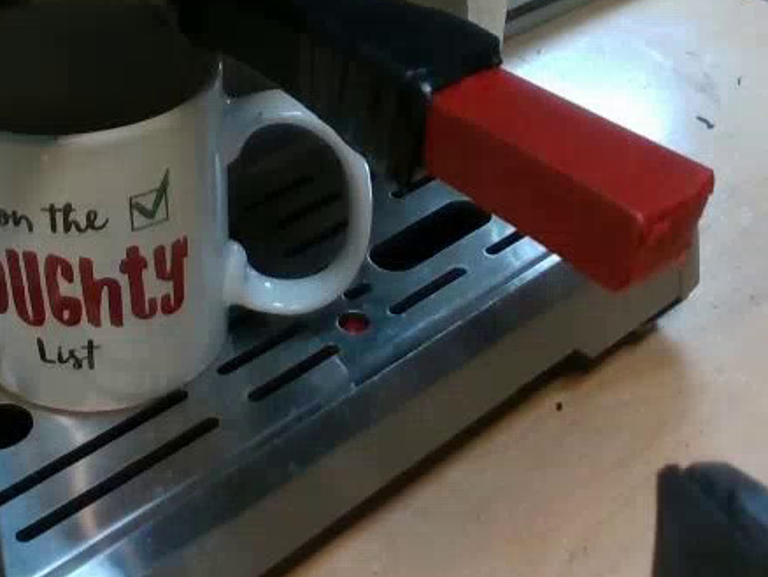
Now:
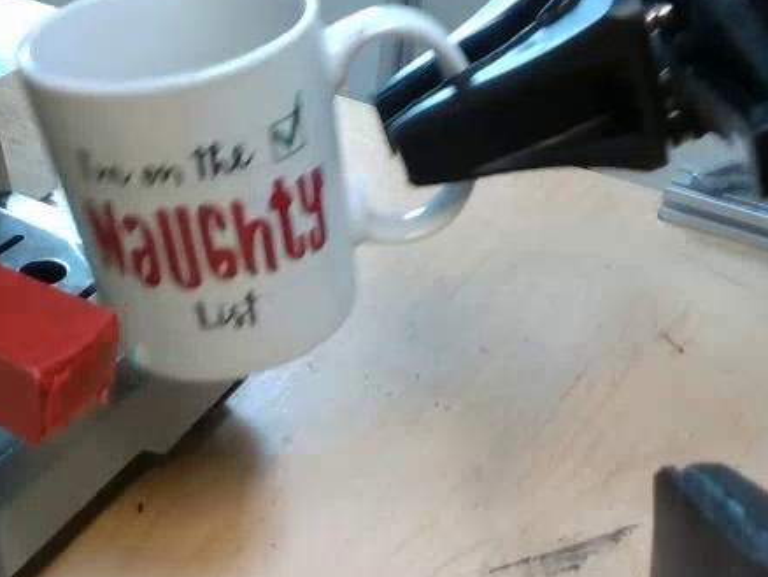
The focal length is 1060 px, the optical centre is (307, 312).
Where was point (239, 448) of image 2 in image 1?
[665, 370]
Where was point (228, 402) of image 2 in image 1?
[659, 321]
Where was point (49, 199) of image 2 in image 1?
hidden
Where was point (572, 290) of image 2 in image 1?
out of view
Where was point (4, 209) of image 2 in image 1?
hidden
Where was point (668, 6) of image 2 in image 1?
out of view
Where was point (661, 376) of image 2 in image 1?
out of view
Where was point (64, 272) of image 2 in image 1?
hidden
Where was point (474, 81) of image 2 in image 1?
out of view
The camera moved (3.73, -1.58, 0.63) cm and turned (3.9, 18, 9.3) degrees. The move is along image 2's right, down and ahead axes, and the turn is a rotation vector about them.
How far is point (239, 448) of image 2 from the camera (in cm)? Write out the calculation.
Same point in image 1: (665, 370)
Lens distortion: small
Without the rotation = (665, 370) rotated by (-3.9, -18, -9.3) degrees = (331, 408)
Disparity in x = 331 − 239 = 92 px
Pixels from centre = 331 − 307 = 24 px
Depth = (focal length × move right − pixels from centre × move ahead) / disparity = (1060 × 3.73 − 24 × 0.63) / 92 = (3953.8 − 15.12) / 92 = 3938.68 / 92 = 42.8 cm
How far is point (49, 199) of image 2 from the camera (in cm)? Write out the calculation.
Same point in image 1: hidden, so can't triangulate
Depth ≈ 57.9 cm
